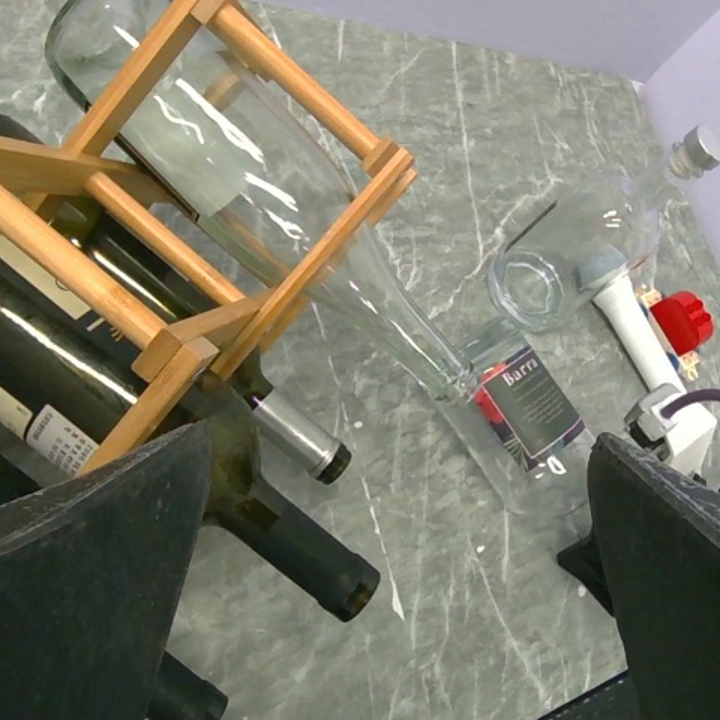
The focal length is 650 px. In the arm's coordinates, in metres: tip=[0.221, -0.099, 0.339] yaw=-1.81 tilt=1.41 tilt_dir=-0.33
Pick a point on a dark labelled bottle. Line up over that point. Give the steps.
Dark labelled bottle: pixel (83, 224)
Spot straight below the gripper: (166, 608)
Offset right in the image ~ -0.095 m
Offset up in the image ~ 0.163 m
Image right, in the arm's axes = (cos(yaw), sin(yaw)) = (cos(-1.81), sin(-1.81)) = (-0.237, -0.972)
Image up, in the arm's axes = (-sin(yaw), cos(yaw)) = (0.972, -0.237)
Move = offset right * image right + offset up * image up = -0.095 * (-0.237, -0.972) + 0.163 * (0.972, -0.237) = (0.181, 0.054) m
Target = tip + move = (0.221, -0.099) + (0.181, 0.054) = (0.402, -0.045) m
Length of the move = sqrt(0.181**2 + 0.054**2) = 0.189 m
Lined up already (within 0.02 m)? 0.189 >= 0.02, so no
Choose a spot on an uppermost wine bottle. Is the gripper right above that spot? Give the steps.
Uppermost wine bottle: pixel (221, 141)
Spot straight below the gripper: (166, 608)
Offset right in the image ~ -0.042 m (measured parallel to the ground, though from here the point appears right of the landing spot)
Offset up in the image ~ 0.211 m
Image right, in the arm's axes = (cos(yaw), sin(yaw)) = (cos(-1.81), sin(-1.81)) = (-0.237, -0.972)
Image up, in the arm's axes = (-sin(yaw), cos(yaw)) = (0.972, -0.237)
Move = offset right * image right + offset up * image up = -0.042 * (-0.237, -0.972) + 0.211 * (0.972, -0.237) = (0.215, -0.009) m
Target = tip + move = (0.221, -0.099) + (0.215, -0.009) = (0.436, -0.108) m
Length of the move = sqrt(0.215**2 + (-0.009)**2) = 0.215 m
Lined up (within 0.02 m)? 0.215 >= 0.02, so no
